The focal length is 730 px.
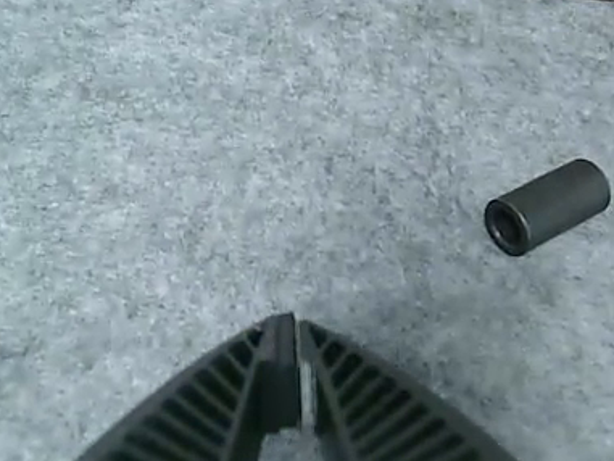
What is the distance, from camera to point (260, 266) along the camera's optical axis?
0.652 feet

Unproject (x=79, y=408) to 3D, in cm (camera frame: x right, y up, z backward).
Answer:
(-5.3, -4.2, -17.5)

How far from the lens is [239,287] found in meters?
0.20

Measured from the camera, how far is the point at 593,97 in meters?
0.25

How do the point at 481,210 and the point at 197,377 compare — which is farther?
the point at 481,210

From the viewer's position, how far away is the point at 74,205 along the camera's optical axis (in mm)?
198

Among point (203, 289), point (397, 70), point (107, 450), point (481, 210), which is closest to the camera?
point (107, 450)

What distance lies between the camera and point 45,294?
0.19 m

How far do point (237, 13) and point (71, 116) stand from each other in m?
0.07

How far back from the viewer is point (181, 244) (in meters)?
0.20

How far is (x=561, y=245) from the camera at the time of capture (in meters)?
0.22

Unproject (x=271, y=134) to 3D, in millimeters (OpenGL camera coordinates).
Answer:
(-11, 29, -220)

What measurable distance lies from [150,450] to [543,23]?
22.3 centimetres

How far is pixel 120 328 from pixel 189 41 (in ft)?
0.32

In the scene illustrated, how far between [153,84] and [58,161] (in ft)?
0.12

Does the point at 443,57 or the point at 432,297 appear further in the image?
the point at 443,57

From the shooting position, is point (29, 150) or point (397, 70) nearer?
point (29, 150)

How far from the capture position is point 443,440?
9.4cm

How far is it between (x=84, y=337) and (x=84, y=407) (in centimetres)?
1.7

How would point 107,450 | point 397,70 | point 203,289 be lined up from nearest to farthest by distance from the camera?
point 107,450 < point 203,289 < point 397,70

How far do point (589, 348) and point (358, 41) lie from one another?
122 millimetres

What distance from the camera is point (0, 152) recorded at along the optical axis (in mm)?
203

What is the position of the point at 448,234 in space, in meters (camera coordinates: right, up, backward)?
(0.042, -0.001, -0.213)
